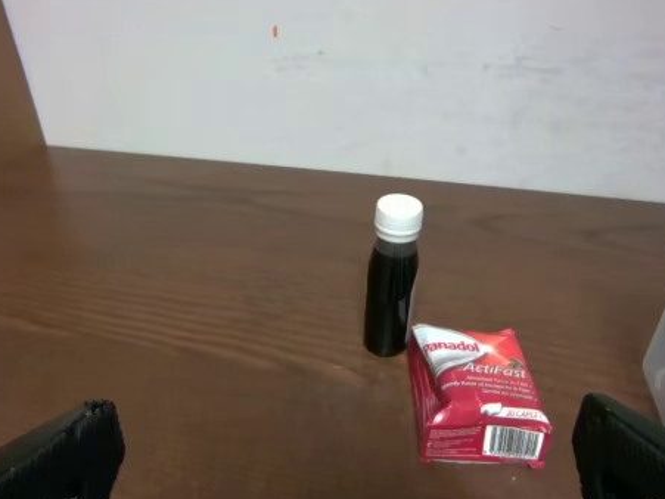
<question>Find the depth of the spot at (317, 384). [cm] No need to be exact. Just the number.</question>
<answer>32</answer>
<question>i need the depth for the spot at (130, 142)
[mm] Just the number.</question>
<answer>671</answer>
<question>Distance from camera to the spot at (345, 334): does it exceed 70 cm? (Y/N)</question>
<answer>N</answer>
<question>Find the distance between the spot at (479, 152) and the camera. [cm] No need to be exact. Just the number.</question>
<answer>58</answer>
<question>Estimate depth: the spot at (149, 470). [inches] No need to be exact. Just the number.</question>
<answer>10</answer>
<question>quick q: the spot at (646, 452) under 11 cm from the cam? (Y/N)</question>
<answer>Y</answer>
